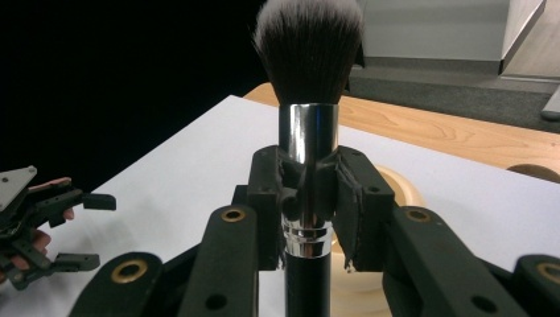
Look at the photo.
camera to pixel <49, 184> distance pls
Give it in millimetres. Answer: roughly 361 mm
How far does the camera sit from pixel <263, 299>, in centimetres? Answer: roughly 27.4 cm
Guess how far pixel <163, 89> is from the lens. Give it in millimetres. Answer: roughly 1107 mm
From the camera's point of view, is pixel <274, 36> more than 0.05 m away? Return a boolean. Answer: true
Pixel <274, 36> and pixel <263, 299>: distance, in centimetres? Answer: roughly 25.4 cm
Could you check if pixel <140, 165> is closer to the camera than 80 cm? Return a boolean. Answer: true
